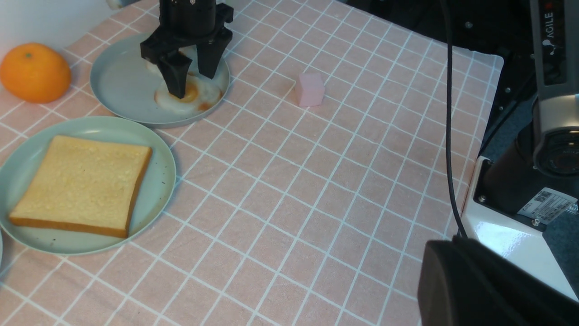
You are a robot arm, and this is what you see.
Q: Find the distance between the surface at (69, 202) and the surface at (91, 93). Answer in a sentence.
A: Taking depth into account, the surface at (69, 202) and the surface at (91, 93) are 19.5 centimetres apart.
Q: Find the distance between the surface at (389, 286) and the surface at (143, 187). Answer in a sentence.
A: In the real scene, the surface at (389, 286) and the surface at (143, 187) are separated by 31.9 centimetres, point to point.
Q: i need the depth for the surface at (150, 195)
Answer in a sentence.
A: Measured from the camera, the surface at (150, 195) is 49.6 centimetres away.
Q: From this vantage point, how far off is the surface at (69, 202)? Answer in a sentence.
A: The distance from the camera to the surface at (69, 202) is 45.4 centimetres.
Q: Which is nearer to us in this shot, the surface at (522, 174) or the surface at (444, 288)? Answer in a sentence.
A: Between the surface at (522, 174) and the surface at (444, 288), the lens is nearest to the surface at (444, 288).
Q: How much farther than the surface at (143, 187) is the surface at (91, 93) from the camera? Answer in a sentence.
A: Compared with the surface at (143, 187), the surface at (91, 93) is farther from the lens by 8.1 centimetres.
Q: depth of the surface at (389, 286)
Answer in a sentence.
A: The estimated depth of the surface at (389, 286) from the camera is 47.9 centimetres.
Q: Tell me how far it is between the surface at (444, 288) and the surface at (150, 195). Answer in a sentence.
A: As the crow flies, the surface at (444, 288) to the surface at (150, 195) is 45.2 centimetres.
